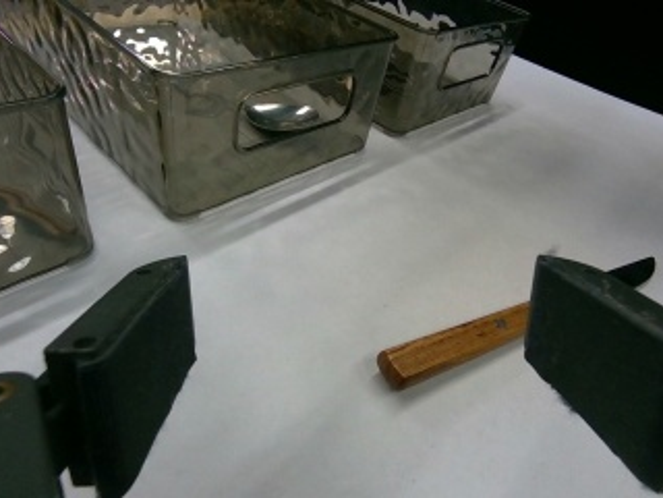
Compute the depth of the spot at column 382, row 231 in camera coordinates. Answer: Roughly 251 mm.
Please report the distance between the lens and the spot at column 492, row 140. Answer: Roughly 362 mm.
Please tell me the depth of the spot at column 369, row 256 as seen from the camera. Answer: Roughly 234 mm.
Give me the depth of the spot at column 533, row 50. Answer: Roughly 875 mm.
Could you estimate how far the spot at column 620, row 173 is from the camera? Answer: Roughly 359 mm.
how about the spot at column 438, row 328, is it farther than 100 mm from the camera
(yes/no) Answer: Yes.
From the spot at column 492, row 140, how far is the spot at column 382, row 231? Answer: Roughly 169 mm.
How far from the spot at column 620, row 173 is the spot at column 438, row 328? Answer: Roughly 256 mm.
